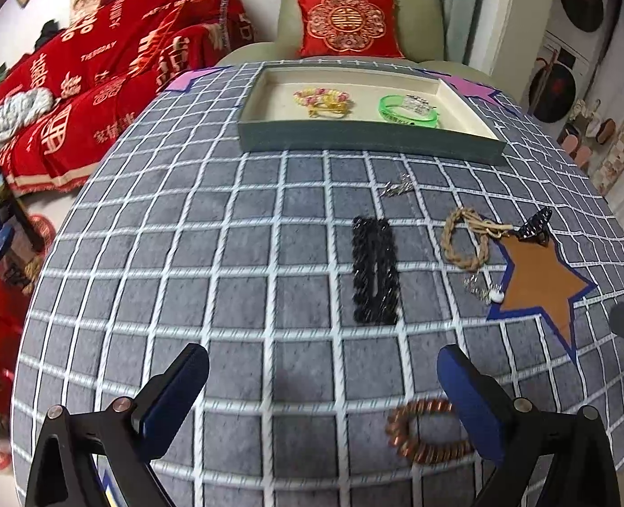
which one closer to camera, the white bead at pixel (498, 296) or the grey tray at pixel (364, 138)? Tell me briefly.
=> The white bead is nearer the lens.
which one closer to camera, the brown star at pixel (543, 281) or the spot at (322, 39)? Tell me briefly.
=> The brown star at pixel (543, 281) is nearer the lens.
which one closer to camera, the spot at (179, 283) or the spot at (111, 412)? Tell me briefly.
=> The spot at (111, 412) is nearer the lens.
